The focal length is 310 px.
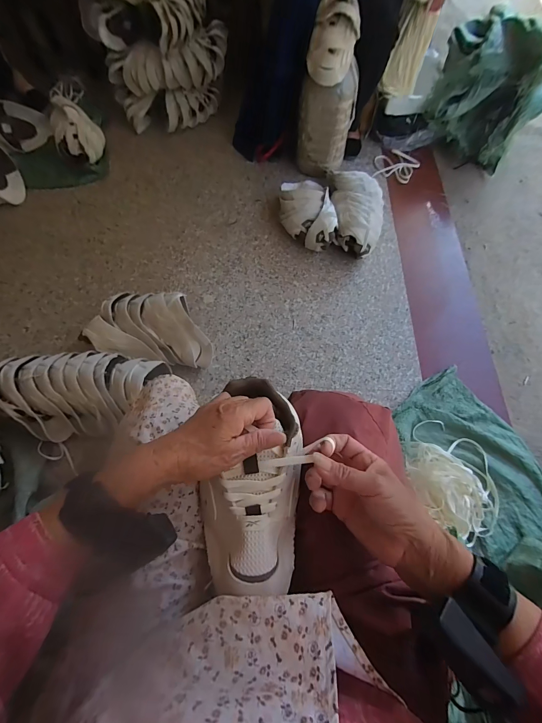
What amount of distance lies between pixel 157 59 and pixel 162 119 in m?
0.19

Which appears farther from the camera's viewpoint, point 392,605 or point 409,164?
point 409,164

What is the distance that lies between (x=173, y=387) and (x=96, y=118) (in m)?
1.63

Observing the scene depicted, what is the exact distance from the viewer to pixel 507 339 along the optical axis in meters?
1.00

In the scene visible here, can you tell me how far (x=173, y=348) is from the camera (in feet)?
2.73

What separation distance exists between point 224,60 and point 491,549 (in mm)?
1997

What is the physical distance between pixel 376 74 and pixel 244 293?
3.137 feet

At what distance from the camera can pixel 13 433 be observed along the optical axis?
76.3 cm

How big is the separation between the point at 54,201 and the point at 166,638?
57.51 inches

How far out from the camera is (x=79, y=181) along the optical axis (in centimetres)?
122.6

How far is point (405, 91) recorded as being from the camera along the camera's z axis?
4.126 feet

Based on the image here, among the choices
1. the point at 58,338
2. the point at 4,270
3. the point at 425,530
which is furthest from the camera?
the point at 4,270

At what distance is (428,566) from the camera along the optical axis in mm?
268

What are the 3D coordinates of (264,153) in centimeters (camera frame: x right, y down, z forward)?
(-2.5, -84.3, 126.9)

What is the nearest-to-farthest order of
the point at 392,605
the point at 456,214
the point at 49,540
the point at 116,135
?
the point at 49,540 → the point at 392,605 → the point at 456,214 → the point at 116,135

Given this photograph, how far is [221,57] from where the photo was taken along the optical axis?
1.36 metres

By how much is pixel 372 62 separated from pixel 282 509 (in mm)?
1412

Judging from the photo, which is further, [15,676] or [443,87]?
[443,87]

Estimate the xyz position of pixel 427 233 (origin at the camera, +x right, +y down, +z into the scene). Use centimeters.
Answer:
(60.8, -49.5, 121.2)

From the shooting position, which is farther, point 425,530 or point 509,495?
point 509,495

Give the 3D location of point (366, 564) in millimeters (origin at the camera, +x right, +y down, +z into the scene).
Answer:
(98, 210, 323)

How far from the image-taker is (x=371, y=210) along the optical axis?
101.6 centimetres

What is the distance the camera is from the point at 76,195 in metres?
1.21
